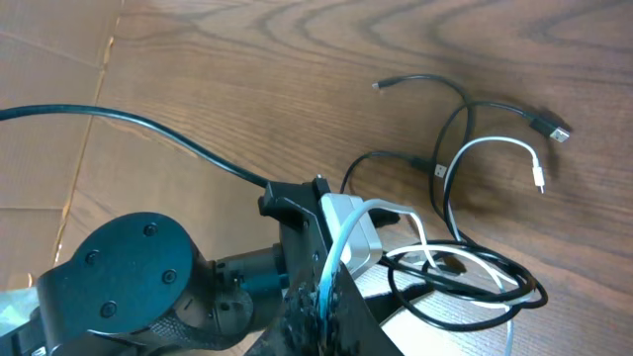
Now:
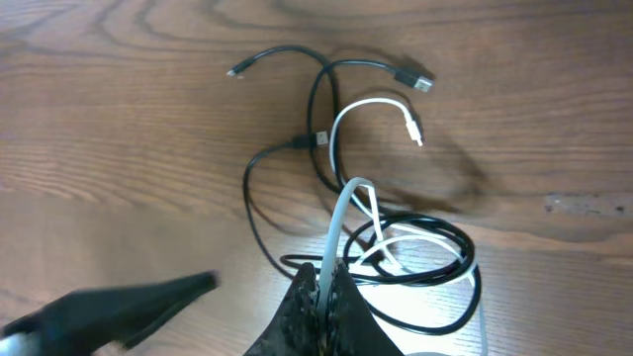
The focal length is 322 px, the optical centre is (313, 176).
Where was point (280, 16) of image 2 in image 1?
[432, 46]
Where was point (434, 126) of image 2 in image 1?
[563, 174]
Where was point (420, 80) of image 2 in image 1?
[558, 130]
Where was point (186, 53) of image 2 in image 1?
[334, 60]
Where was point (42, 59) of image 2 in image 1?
[205, 41]
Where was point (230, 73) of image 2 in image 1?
[374, 86]
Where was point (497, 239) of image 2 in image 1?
[608, 298]
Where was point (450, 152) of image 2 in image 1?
[574, 202]
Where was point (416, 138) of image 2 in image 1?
[540, 185]
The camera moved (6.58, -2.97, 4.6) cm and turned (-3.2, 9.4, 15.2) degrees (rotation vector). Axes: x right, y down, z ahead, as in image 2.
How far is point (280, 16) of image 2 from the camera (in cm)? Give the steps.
In image 1: (432, 46)
Lens distortion: small
Corrected for the turn = (432, 46) rotated by (3.2, -9.4, -15.2) degrees = (338, 10)
Parallax in x = 338 - 280 = 58 px
Pixels from centre = 338 - 313 = 25 px
Depth = (focal length * move right - pixels from centre * move ahead) / parallax = (322 * 6.58 - 25 * 4.6) / 58 = (2118.76 - 115) / 58 = 2003.76 / 58 = 34.5 cm
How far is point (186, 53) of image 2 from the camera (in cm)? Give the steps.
In image 1: (334, 60)
Lens distortion: small
Corrected for the turn = (334, 60) rotated by (3.2, -9.4, -15.2) degrees = (247, 44)
Parallax in x = 247 - 186 = 61 px
Pixels from centre = 247 - 313 = -66 px
Depth = (focal length * move right - pixels from centre * move ahead) / parallax = (322 * 6.58 - (-66) * 4.6) / 61 = (2118.76 - (-303.6)) / 61 = 2422.36 / 61 = 39.7 cm
